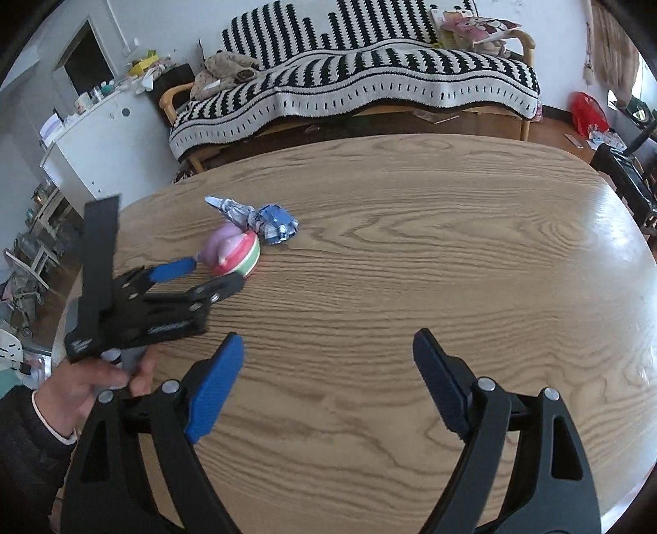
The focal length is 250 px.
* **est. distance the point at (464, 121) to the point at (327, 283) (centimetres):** 147
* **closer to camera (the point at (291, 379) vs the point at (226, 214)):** point at (291, 379)
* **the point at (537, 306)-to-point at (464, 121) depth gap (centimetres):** 96
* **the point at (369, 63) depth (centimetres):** 67
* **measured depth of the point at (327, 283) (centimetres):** 23
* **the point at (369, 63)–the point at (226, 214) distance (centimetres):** 82
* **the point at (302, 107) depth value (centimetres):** 80
